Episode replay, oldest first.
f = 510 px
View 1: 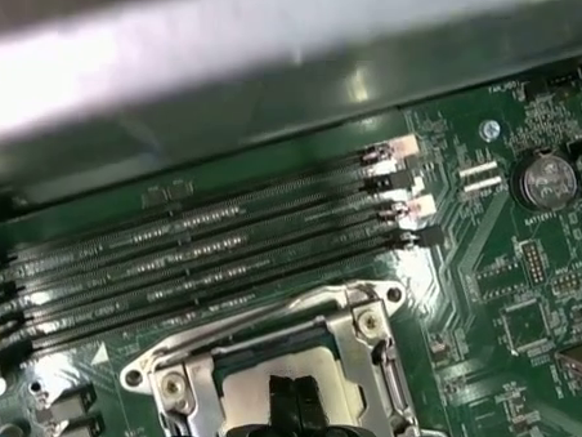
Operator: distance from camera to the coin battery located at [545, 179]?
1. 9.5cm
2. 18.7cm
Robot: 2
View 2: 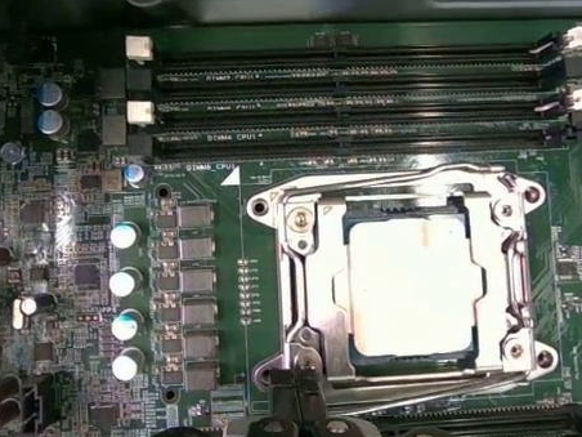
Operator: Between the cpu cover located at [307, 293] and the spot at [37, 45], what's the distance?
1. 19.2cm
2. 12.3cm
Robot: 2
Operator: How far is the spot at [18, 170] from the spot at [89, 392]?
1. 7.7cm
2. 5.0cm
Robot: 1
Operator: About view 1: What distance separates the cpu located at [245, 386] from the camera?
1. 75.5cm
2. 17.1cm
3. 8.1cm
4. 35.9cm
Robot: 2
